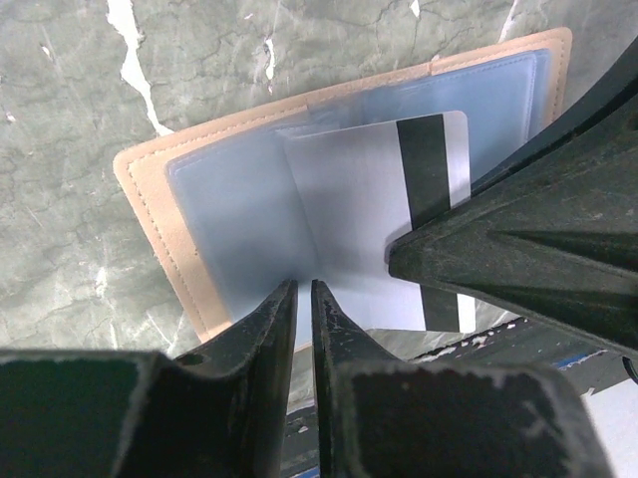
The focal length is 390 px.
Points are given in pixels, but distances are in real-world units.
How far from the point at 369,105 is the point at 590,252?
77 millimetres

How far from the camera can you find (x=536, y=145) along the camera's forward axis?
0.110 meters

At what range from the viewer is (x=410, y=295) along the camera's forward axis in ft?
0.464

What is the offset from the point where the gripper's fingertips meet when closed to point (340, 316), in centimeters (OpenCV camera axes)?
(0.5, 0.1, -4.5)

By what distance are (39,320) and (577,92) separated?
21.8 centimetres

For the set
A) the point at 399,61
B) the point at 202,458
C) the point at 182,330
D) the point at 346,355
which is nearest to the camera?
the point at 202,458

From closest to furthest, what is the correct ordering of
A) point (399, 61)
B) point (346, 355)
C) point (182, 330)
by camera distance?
point (346, 355), point (399, 61), point (182, 330)

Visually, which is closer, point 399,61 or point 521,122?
point 399,61

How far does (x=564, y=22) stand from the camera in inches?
5.49

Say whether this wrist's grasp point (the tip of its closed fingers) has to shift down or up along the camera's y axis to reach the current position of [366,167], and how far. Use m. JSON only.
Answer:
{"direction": "up", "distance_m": 0.041}

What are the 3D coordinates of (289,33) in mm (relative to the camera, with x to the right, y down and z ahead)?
(-8, -60, 111)

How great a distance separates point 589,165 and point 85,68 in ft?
0.417

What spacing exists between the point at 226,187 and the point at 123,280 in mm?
48

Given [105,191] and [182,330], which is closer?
[105,191]

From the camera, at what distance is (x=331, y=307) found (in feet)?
0.366

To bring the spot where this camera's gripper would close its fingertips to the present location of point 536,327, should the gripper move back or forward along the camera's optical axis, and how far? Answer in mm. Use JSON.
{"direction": "forward", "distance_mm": 85}

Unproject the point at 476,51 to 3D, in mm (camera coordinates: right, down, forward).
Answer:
(54, -65, 132)

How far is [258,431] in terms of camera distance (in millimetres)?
58

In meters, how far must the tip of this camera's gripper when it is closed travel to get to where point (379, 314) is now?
0.024

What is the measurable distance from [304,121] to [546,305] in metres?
0.092

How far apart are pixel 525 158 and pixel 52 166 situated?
0.132 metres

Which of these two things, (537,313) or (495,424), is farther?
(537,313)

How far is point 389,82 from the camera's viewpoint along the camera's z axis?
127 millimetres

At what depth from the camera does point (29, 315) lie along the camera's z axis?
12.5cm

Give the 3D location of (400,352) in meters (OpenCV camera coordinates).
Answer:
(0.043, 0.057, 0.202)

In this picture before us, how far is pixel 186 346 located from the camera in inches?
6.02

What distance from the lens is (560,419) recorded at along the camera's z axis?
31 millimetres
